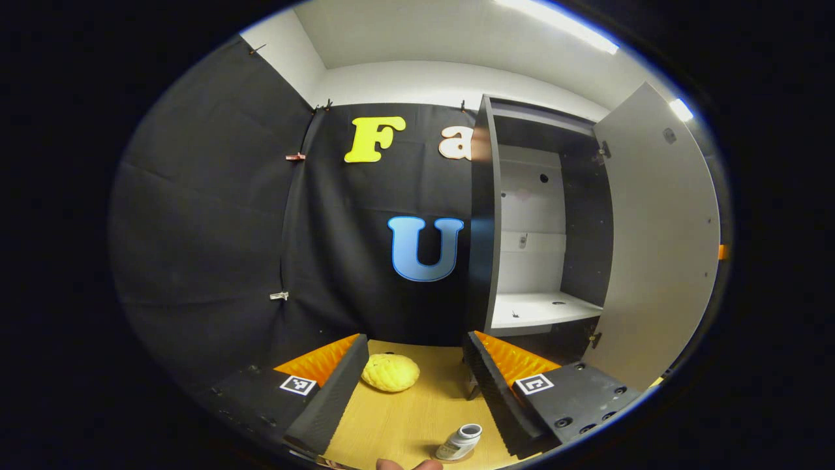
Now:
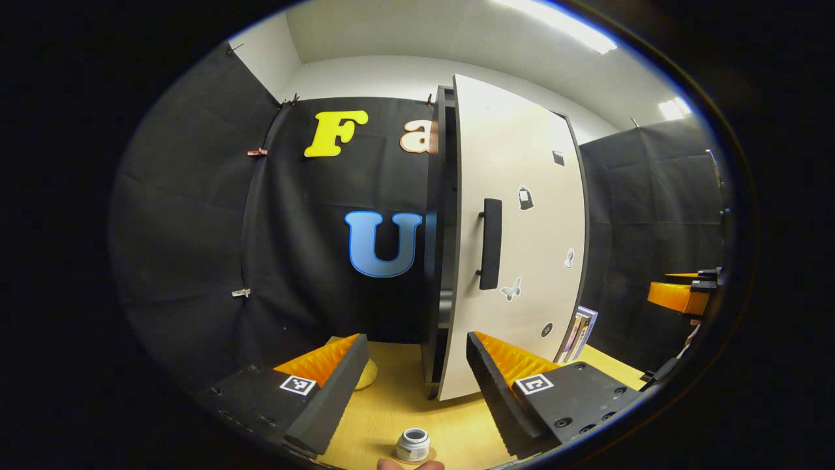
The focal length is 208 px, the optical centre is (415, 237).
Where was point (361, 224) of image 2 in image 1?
[404, 229]
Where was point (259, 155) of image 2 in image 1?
[297, 159]
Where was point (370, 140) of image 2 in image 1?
[408, 146]
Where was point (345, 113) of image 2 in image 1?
[382, 119]
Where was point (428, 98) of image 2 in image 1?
[461, 104]
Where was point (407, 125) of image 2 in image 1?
[444, 131]
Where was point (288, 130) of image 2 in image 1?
[324, 136]
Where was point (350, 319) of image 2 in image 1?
[391, 323]
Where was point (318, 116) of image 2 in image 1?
[355, 122]
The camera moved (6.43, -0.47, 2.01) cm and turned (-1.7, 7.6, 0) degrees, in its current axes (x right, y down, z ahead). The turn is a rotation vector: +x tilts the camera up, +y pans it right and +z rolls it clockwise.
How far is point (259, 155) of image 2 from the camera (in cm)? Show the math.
Same point in image 1: (297, 159)
Lens distortion: too large to triangulate
Depth ≈ 72.1 cm
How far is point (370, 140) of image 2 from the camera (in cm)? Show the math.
Same point in image 1: (408, 146)
Lens distortion: too large to triangulate
Depth ≈ 87.0 cm
